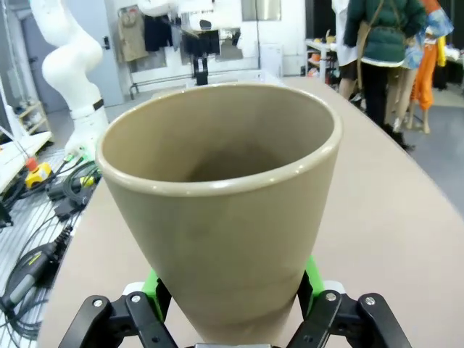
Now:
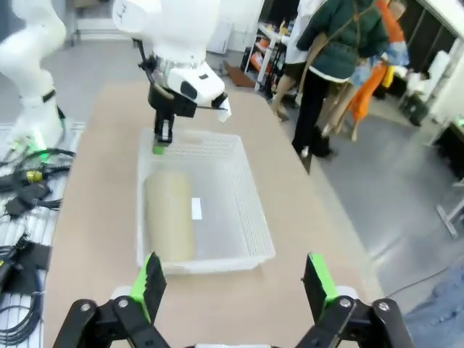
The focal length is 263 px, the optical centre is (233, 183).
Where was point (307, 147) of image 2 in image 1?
hidden
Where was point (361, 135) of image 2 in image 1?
[433, 127]
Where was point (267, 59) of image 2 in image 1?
[323, 70]
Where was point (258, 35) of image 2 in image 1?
[308, 51]
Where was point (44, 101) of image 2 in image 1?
[95, 109]
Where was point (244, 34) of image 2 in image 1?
[296, 56]
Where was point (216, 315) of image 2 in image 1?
hidden
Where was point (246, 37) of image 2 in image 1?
[299, 58]
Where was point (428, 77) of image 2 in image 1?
out of view
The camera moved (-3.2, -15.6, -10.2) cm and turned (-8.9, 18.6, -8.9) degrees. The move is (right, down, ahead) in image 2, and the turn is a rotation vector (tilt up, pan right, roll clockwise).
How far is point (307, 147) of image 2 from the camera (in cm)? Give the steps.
Match in image 1: hidden, so can't triangulate
Depth: about 217.4 cm
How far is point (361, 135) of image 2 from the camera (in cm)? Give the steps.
Match in image 1: (433, 127)
Lens distortion: too large to triangulate
Depth: about 292.2 cm
